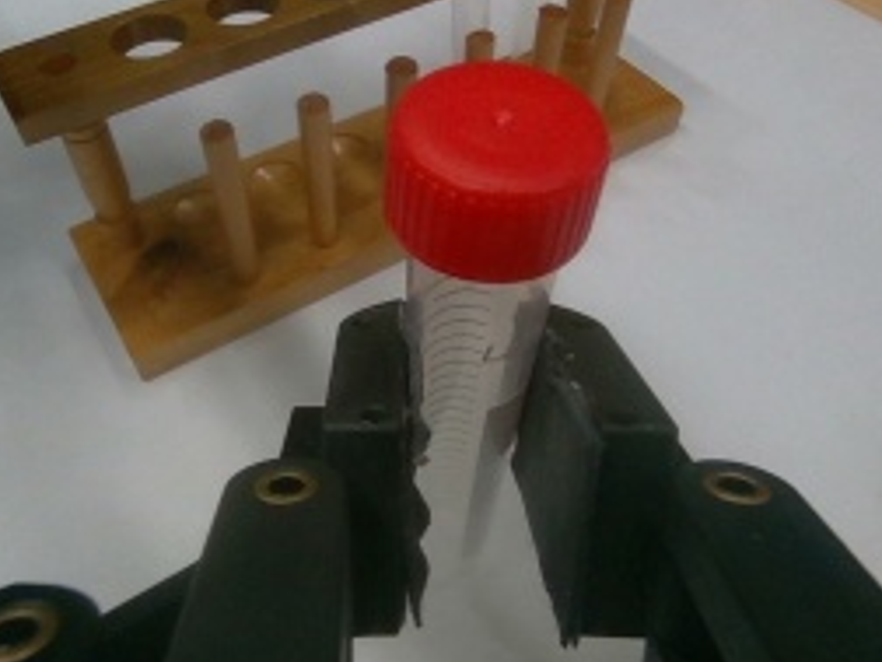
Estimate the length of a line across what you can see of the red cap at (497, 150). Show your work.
Actual span: about 1.8 cm
Edge pixels: (497, 64), (497, 281)
Apparent span = 281 - 64 = 217 px
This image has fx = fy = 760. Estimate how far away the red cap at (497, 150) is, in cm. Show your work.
Distance = focal length * actual span / apparent span = 760 * 1.8 / 217 = 6.3 cm
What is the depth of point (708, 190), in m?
0.301
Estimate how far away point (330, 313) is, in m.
0.265
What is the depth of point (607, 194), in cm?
30.1
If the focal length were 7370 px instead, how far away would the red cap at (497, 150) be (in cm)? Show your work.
Distance = focal length * actual span / apparent span = 7370 * 1.8 / 217 = 61.1 cm
